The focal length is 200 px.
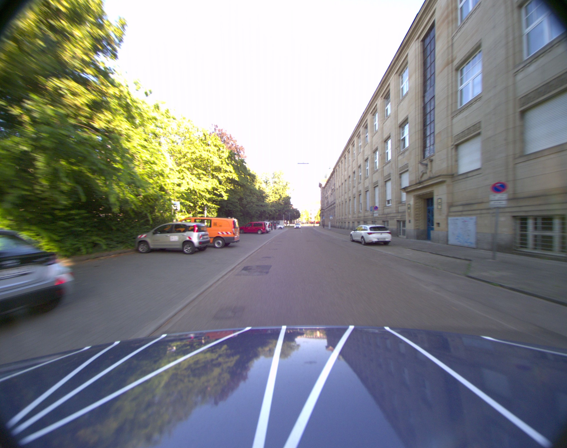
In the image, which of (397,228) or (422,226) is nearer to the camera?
(422,226)

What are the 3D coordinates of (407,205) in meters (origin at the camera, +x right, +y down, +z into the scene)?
(9.83, -1.45, 15.74)

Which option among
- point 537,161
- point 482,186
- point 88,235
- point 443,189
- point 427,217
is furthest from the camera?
point 427,217

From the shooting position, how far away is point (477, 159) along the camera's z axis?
1006 cm

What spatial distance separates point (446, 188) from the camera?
1154cm

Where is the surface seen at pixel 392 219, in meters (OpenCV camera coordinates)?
(10.24, -0.41, 18.68)

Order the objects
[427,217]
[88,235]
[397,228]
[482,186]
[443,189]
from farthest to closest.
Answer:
[397,228]
[427,217]
[443,189]
[482,186]
[88,235]

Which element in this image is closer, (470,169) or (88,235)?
(88,235)

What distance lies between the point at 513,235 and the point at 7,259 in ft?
47.4

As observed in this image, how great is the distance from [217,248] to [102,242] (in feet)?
17.7

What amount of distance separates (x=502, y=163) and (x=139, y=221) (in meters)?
18.1

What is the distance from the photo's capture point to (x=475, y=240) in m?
9.66

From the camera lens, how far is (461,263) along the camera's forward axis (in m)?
7.79

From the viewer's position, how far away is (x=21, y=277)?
2.86 m

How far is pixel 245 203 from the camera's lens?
3076cm

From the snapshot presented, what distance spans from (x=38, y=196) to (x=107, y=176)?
280cm

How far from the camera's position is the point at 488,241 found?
8.99m

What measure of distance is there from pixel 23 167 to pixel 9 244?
4.24 meters

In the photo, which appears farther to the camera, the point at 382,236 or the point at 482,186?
the point at 382,236

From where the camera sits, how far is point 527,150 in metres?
7.82

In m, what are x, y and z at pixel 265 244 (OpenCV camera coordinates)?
(-1.50, 1.68, 16.12)

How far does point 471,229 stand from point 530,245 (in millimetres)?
2468

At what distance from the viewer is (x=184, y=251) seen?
978 centimetres
